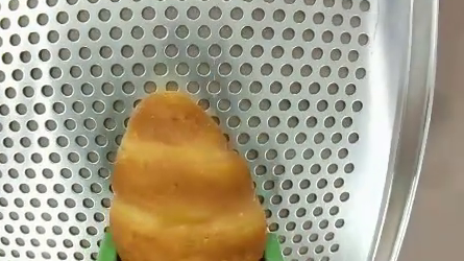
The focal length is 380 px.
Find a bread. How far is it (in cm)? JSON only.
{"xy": [187, 218], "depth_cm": 11.2}
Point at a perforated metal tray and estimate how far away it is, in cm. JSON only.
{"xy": [8, 51], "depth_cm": 13.4}
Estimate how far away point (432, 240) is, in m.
0.17
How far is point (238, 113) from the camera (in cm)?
14.6
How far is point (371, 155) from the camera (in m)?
0.15
